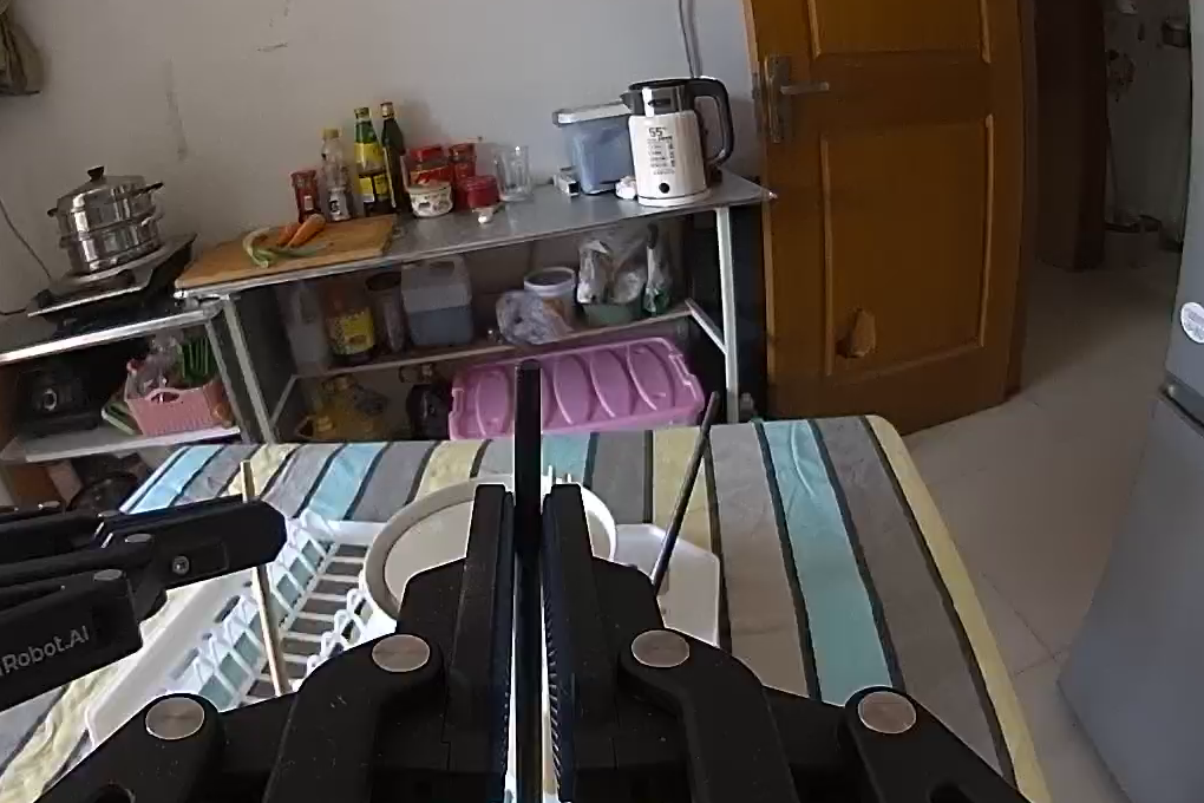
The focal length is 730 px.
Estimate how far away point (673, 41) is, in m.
1.692
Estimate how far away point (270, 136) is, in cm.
170.0
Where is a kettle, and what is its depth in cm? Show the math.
Position in the image: (672, 152)
Endpoints: (672, 78), (690, 201)
Size in pixels = sqrt((690 - 672)^2 + (201 - 78)^2) = 124 px
Actual size: about 24.0 cm
Distance from the camera = focal length * actual size / size in pixels = 730 * 24.0 / 124 = 141.3 cm
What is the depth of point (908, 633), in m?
0.381
